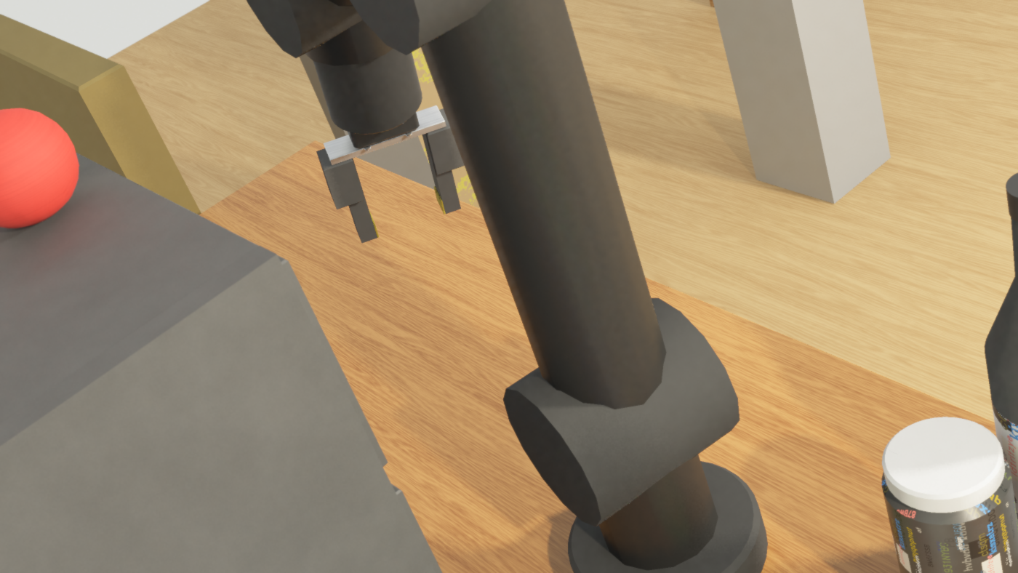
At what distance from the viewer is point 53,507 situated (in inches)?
21.40

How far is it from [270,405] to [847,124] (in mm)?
2270

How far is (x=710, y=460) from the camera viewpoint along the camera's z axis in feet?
3.503

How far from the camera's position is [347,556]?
64.9cm

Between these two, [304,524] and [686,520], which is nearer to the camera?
[304,524]

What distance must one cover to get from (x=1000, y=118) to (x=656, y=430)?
2.199 metres

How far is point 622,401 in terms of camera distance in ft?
2.813

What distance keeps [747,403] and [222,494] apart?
60.8 centimetres

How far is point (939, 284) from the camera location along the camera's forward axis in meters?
2.440

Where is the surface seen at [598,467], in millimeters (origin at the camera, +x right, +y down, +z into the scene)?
(57, 116, 853)

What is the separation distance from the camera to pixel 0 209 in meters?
0.653

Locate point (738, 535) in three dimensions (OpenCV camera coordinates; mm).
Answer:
(163, 177, 948)

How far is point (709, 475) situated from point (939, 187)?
185.0cm

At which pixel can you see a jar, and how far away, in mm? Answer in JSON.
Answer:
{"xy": [950, 499], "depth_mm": 774}

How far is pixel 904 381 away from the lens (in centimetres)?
226.8

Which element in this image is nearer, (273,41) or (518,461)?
(518,461)

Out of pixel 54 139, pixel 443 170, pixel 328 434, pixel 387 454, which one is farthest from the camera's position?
pixel 387 454

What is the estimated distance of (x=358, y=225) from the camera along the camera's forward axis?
1.092 m
